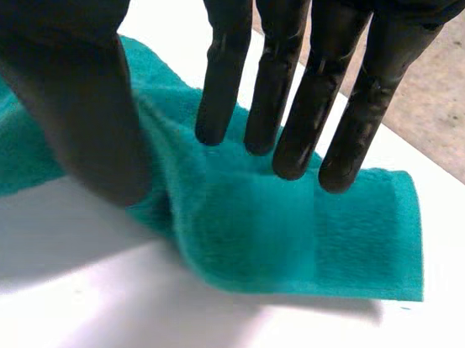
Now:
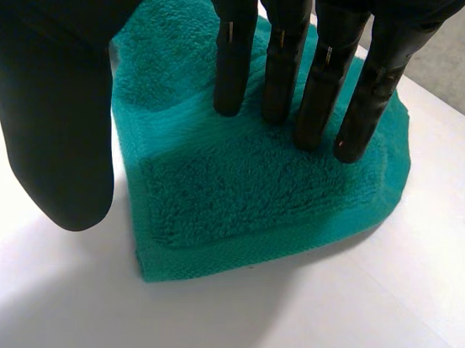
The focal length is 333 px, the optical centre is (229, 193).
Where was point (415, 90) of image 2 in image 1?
[443, 178]
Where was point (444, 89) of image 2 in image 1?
out of view
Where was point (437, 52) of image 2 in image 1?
out of view
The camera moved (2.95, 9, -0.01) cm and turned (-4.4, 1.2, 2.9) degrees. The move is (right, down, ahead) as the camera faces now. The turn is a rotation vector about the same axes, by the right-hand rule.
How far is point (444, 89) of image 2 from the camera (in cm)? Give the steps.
In image 1: out of view, so can't triangulate
Depth by eye ≈ 57.0 cm
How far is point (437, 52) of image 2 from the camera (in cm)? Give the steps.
In image 1: out of view, so can't triangulate
Depth by eye ≈ 55.7 cm
